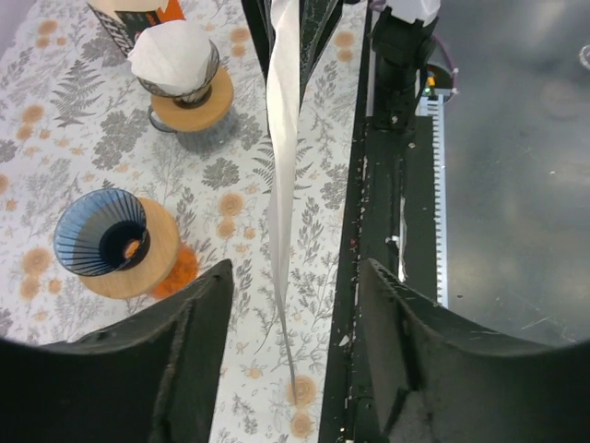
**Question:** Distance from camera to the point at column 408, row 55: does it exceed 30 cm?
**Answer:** Yes.

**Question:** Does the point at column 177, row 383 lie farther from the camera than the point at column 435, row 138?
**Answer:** No.

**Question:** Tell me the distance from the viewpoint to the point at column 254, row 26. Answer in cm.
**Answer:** 17.9 cm.

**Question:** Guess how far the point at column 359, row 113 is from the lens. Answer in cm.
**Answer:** 62.3 cm.

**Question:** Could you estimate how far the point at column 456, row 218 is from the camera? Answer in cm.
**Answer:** 54.3 cm.

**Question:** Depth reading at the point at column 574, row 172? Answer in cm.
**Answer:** 56.1 cm.

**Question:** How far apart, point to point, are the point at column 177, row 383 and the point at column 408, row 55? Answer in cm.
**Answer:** 54.7 cm.

